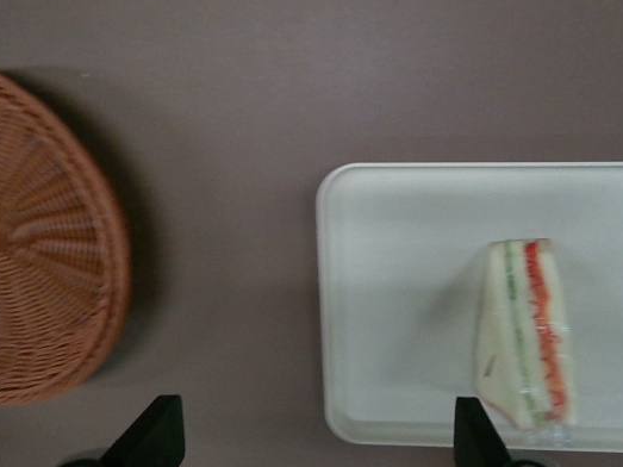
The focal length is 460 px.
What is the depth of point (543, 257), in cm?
37.0
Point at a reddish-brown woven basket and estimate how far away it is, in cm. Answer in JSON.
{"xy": [32, 248], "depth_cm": 40.6}
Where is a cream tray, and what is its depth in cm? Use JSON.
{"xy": [402, 297], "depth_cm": 40.7}
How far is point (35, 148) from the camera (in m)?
0.378
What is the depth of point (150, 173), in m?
0.392
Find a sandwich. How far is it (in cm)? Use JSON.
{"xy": [527, 332], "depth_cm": 34.2}
